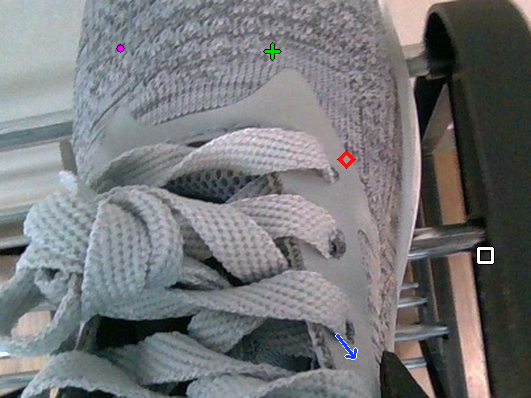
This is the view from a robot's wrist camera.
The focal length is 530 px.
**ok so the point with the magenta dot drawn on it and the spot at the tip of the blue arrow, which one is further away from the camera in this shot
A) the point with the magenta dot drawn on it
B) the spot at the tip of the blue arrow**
A) the point with the magenta dot drawn on it

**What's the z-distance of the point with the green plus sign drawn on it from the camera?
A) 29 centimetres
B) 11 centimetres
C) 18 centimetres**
B) 11 centimetres

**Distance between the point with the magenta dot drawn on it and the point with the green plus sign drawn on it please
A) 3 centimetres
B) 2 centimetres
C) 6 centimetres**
A) 3 centimetres

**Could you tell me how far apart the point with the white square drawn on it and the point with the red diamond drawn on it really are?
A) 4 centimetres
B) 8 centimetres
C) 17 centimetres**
A) 4 centimetres

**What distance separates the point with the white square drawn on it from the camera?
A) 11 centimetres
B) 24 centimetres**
A) 11 centimetres

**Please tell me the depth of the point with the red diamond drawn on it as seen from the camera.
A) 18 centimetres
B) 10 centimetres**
B) 10 centimetres

